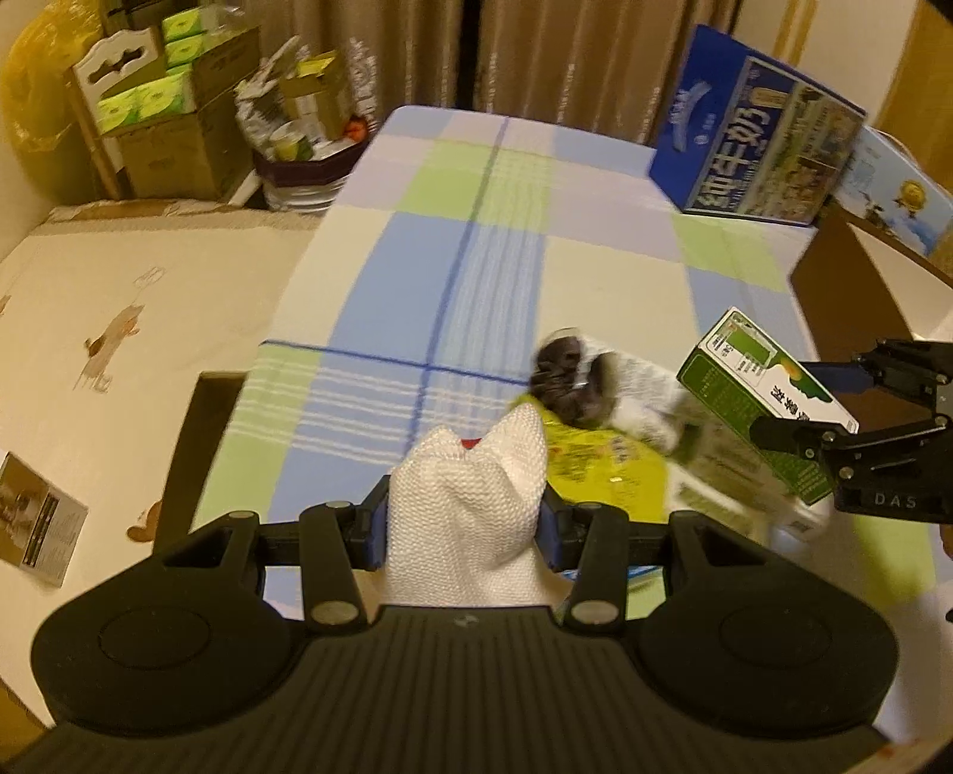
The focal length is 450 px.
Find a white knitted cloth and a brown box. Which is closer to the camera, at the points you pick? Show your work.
White knitted cloth: pixel (461, 511), depth ~ 12.2 cm
Brown box: pixel (841, 283), depth ~ 31.4 cm
Comparison: 12.2 < 31.4
Closer to the camera: white knitted cloth
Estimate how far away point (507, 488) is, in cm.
12.5
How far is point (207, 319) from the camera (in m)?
0.659
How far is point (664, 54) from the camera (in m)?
0.980
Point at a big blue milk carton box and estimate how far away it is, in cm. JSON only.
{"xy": [756, 140], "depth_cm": 37.0}
